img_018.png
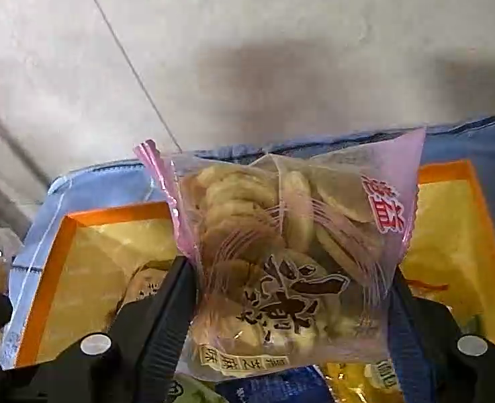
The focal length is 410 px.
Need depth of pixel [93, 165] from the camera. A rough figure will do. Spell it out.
fifty-five centimetres
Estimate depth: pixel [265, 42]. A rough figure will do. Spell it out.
thirty-four centimetres
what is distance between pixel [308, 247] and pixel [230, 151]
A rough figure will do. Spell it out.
thirty-six centimetres
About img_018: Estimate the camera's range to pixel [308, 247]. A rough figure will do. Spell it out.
eleven centimetres
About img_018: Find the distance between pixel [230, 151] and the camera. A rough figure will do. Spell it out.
forty-six centimetres
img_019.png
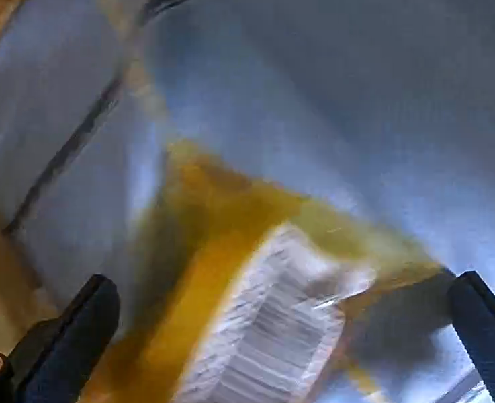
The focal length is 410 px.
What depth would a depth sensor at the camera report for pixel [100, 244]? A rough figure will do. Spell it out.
thirteen centimetres
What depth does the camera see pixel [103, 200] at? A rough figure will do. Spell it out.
thirteen centimetres
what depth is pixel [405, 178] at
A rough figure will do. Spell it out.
ten centimetres
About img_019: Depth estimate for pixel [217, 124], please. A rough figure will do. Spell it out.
twelve centimetres
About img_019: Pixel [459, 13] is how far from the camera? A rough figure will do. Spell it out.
ten centimetres
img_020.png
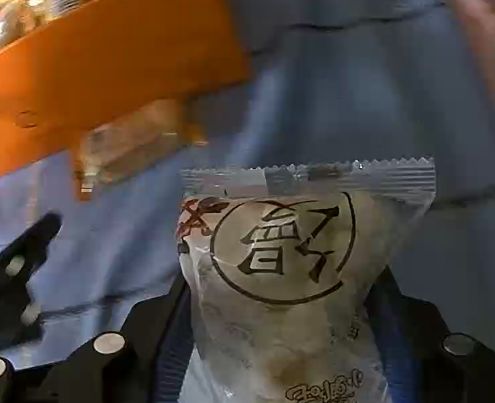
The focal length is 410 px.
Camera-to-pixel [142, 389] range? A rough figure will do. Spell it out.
seven centimetres
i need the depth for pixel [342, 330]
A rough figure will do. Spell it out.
ten centimetres
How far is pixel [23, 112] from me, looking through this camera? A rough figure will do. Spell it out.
twenty-eight centimetres
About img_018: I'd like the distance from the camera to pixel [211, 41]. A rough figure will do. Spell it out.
thirty-five centimetres
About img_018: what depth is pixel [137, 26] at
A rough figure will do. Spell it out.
thirty-five centimetres
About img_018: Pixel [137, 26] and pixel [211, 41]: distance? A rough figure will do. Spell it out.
seven centimetres
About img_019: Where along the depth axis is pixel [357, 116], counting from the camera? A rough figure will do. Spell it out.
eleven centimetres
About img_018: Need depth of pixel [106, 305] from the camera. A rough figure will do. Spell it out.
thirty-seven centimetres
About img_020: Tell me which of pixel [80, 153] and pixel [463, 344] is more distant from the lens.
pixel [80, 153]
